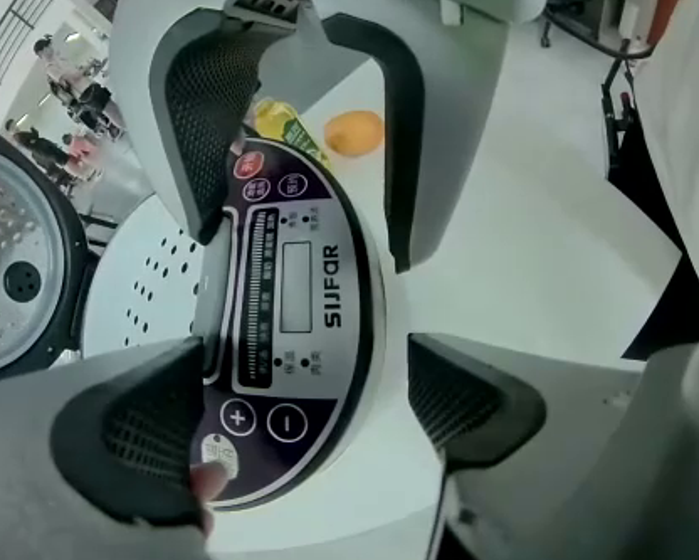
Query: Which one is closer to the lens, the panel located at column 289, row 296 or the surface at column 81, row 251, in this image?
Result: panel located at column 289, row 296
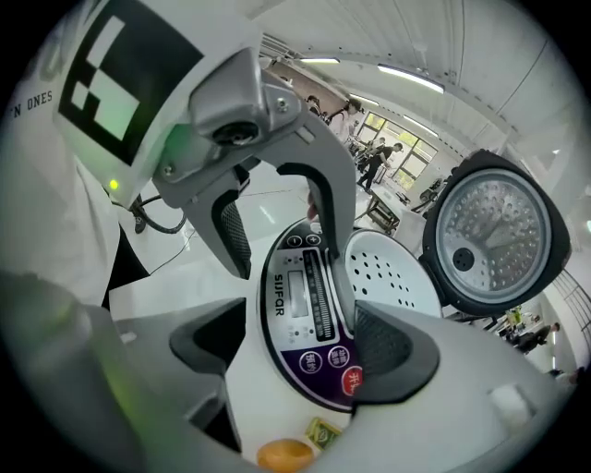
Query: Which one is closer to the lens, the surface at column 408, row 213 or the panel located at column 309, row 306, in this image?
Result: panel located at column 309, row 306
